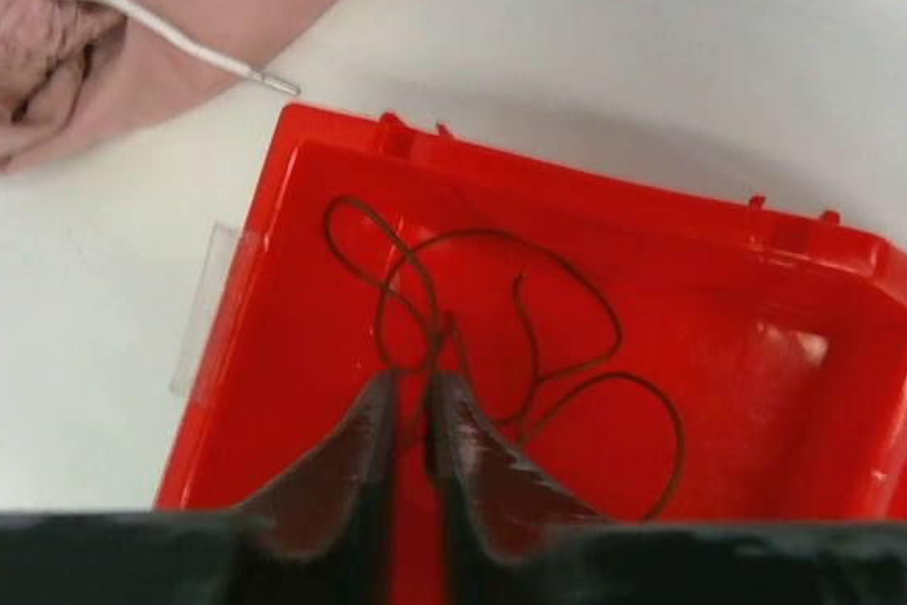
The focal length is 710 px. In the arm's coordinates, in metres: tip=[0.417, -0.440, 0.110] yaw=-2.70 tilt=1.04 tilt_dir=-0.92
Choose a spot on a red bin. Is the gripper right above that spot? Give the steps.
Red bin: at (572, 177)
Going straight down, the gripper lands at: (509, 379)
Error right in the image ≈ 0.033 m
Error up in the image ≈ 0.045 m
Image right, in the arm's axes = (cos(yaw), sin(yaw)) = (cos(-2.70), sin(-2.70)) = (-0.904, -0.427)
Image up, in the arm's axes = (-sin(yaw), cos(yaw)) = (0.427, -0.904)
Move = error right * image right + error up * image up = 0.033 * (-0.904, -0.427) + 0.045 * (0.427, -0.904) = (-0.011, -0.055) m
New position = tip + move = (0.417, -0.440) + (-0.011, -0.055) = (0.406, -0.495) m
Length of the move = sqrt((-0.011)^2 + (-0.055)^2) = 0.056 m
Lined up (within 0.02 m)? 0.056 >= 0.02, so no
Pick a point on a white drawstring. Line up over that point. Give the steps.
White drawstring: at (178, 44)
Going straight down, the gripper lands at: (509, 379)
Error right in the image ≈ -0.113 m
Error up in the image ≈ 0.123 m
Image right, in the arm's axes = (cos(yaw), sin(yaw)) = (cos(-2.70), sin(-2.70)) = (-0.904, -0.427)
Image up, in the arm's axes = (-sin(yaw), cos(yaw)) = (0.427, -0.904)
Move = error right * image right + error up * image up = -0.113 * (-0.904, -0.427) + 0.123 * (0.427, -0.904) = (0.155, -0.063) m
New position = tip + move = (0.417, -0.440) + (0.155, -0.063) = (0.572, -0.503) m
Length of the move = sqrt(0.155^2 + (-0.063)^2) = 0.167 m
Lined up before the move (within 0.02 m)? 0.167 >= 0.02, so no
